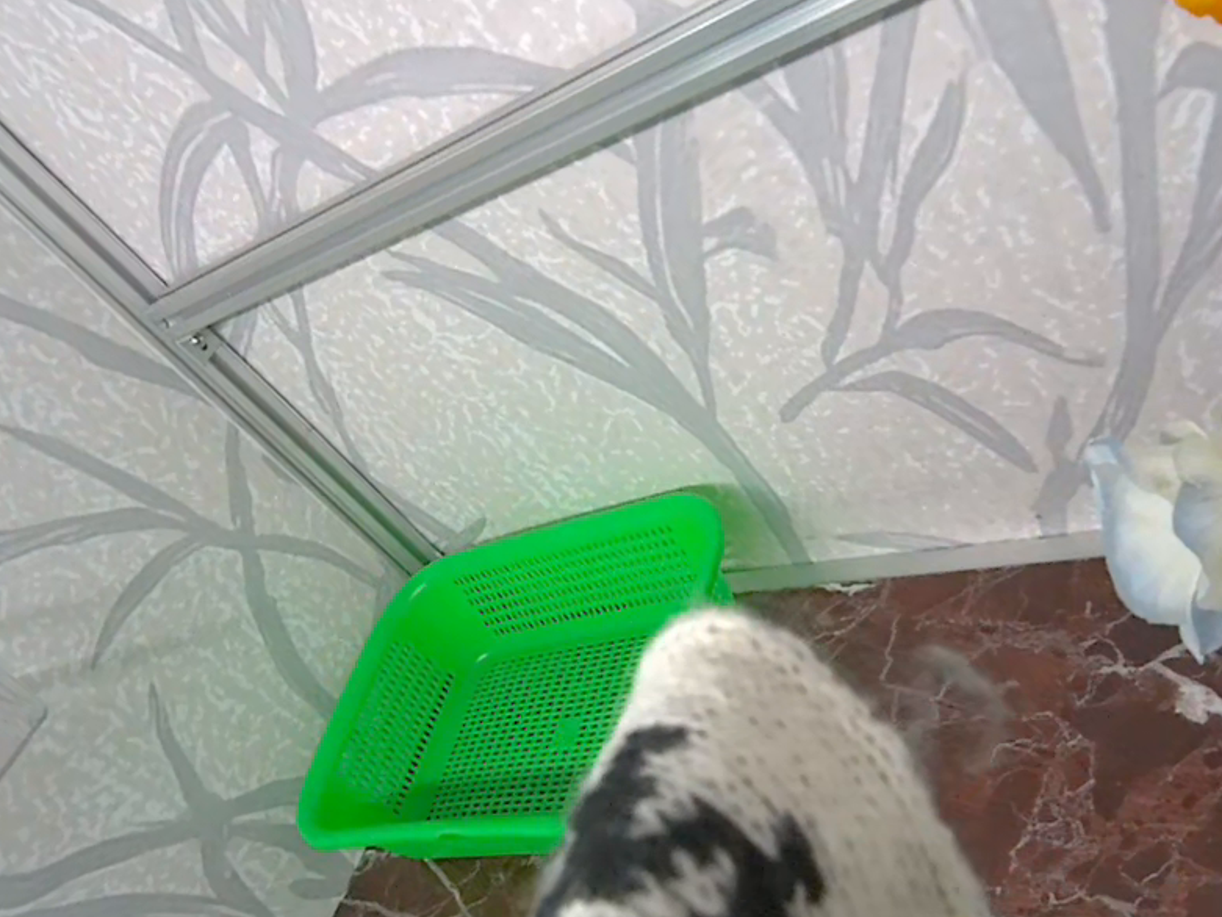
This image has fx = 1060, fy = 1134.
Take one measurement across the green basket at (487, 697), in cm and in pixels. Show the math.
Real size ≈ 29.9 cm
Opposite edges: (385, 849), (626, 506)
Apparent size = √((626 - 385)² + (849 - 506)²) = 419 px
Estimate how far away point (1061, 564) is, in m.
0.692
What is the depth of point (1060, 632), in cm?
66.2
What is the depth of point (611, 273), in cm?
69.8
